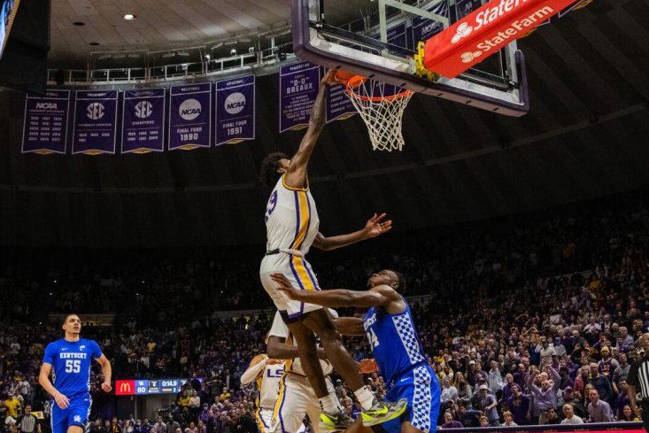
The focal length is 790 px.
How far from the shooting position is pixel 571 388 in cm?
1475

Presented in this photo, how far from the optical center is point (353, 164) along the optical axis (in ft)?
95.6

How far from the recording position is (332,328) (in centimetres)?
580

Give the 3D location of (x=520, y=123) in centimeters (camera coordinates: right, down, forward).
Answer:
(624, -297, 2549)

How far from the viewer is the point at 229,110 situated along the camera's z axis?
865 inches

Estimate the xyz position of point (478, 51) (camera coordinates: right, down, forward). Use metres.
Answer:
(1.51, -1.62, 7.80)

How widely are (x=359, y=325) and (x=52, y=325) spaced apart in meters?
29.3

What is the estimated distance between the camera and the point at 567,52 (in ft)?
72.9

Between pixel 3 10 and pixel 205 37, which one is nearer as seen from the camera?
pixel 3 10

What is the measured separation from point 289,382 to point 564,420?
8.84 meters

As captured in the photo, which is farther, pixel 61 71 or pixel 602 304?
pixel 61 71

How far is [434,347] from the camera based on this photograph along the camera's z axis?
2382 cm

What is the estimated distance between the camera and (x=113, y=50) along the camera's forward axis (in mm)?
24787

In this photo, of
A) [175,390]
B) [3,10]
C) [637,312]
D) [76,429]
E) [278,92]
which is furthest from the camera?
[175,390]

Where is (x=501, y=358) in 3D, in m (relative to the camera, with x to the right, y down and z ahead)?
(3.96, 3.17, 18.02)

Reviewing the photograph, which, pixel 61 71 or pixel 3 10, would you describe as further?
pixel 61 71

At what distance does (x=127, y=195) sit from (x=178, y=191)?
2287 millimetres

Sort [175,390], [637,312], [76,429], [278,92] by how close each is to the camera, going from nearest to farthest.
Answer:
1. [76,429]
2. [637,312]
3. [278,92]
4. [175,390]

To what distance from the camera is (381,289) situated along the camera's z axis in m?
5.39

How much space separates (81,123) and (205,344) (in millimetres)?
10901

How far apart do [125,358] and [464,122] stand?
50.8ft

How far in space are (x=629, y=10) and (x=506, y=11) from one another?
14615 millimetres

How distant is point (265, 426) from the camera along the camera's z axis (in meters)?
7.80
